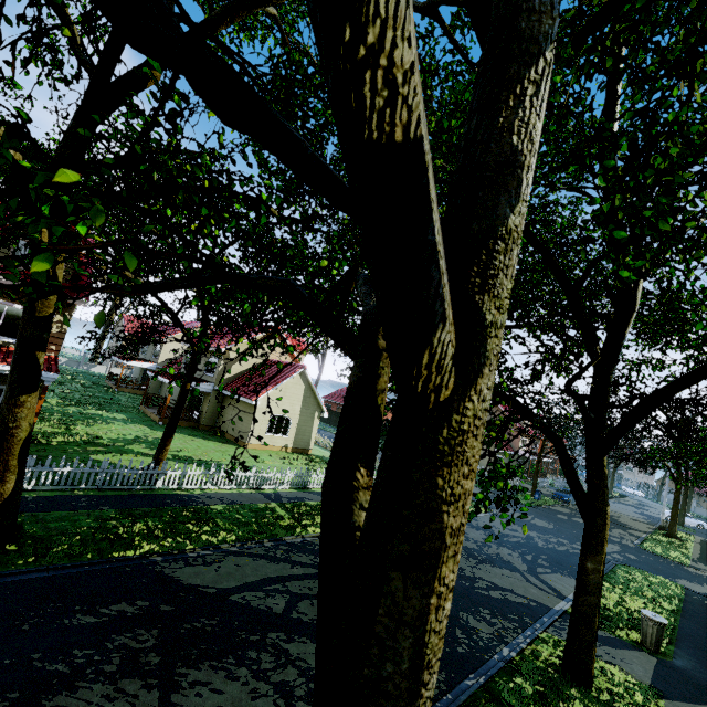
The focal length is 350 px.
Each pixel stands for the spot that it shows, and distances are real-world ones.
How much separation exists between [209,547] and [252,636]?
3819 millimetres

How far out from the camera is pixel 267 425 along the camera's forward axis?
2547 centimetres

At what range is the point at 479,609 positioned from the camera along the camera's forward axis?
1104 centimetres

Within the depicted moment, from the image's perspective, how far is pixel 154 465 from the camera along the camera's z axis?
584 inches

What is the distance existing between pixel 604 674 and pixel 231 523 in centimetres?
1160

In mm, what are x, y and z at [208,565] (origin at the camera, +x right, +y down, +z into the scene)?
(-4003, 5830, 9742)

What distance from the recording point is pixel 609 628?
11648 mm

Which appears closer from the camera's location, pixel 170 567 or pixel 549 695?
pixel 549 695

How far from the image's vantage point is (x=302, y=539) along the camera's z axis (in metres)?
12.9

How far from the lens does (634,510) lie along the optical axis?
46.5 metres

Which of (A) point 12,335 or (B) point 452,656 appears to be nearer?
(B) point 452,656

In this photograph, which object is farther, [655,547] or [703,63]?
[655,547]

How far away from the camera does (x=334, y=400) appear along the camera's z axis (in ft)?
219

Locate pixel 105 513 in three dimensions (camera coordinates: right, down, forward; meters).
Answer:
(-7.68, 4.94, 10.95)

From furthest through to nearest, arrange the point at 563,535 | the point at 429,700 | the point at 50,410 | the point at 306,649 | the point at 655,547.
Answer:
1. the point at 655,547
2. the point at 563,535
3. the point at 50,410
4. the point at 306,649
5. the point at 429,700

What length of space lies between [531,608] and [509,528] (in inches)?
411

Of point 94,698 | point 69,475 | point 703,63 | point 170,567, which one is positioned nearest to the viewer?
point 703,63

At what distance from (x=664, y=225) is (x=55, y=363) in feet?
57.8

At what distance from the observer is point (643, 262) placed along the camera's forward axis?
5.04m

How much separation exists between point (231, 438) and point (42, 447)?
39.4 feet

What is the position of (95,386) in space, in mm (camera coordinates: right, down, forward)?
(-25835, 3264, 35406)

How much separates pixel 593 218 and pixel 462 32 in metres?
10.6

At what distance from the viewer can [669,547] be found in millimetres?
27594
